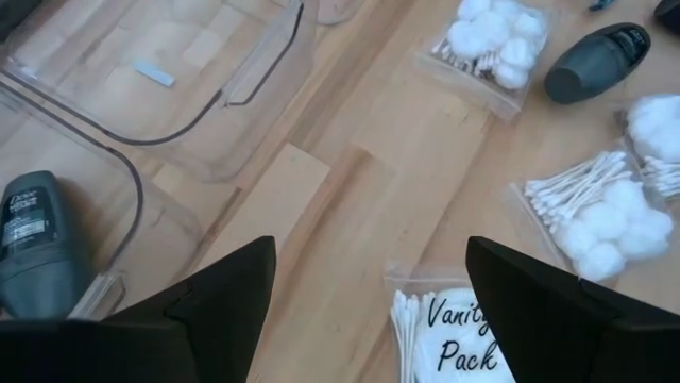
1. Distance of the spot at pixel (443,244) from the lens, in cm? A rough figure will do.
26 cm
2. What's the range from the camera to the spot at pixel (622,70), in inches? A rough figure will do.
10 in
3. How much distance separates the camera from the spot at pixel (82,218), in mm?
254 mm
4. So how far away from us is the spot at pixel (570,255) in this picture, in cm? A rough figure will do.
25 cm
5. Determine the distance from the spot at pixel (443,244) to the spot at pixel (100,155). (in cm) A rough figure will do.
27 cm
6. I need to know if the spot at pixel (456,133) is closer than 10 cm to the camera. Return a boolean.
False
